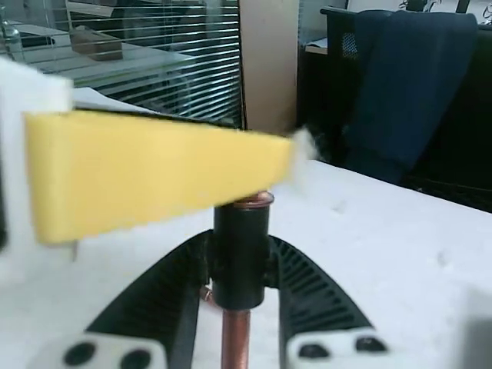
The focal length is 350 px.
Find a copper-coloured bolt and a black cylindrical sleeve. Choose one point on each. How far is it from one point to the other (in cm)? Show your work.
Copper-coloured bolt: at (236, 338), depth ≈ 12.8 cm
Black cylindrical sleeve: at (240, 231), depth ≈ 11.8 cm
Gap across the image ≈ 4.0 cm
Depth gap = 12.8 − 11.8 = 1.0 cm
Straight-line distance = √(gap across the image² + depth gap²) = √(4.0² + 1.0²) = 4.1 cm
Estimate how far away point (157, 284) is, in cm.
9.9
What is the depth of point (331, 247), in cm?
31.6
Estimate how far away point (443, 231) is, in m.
0.350
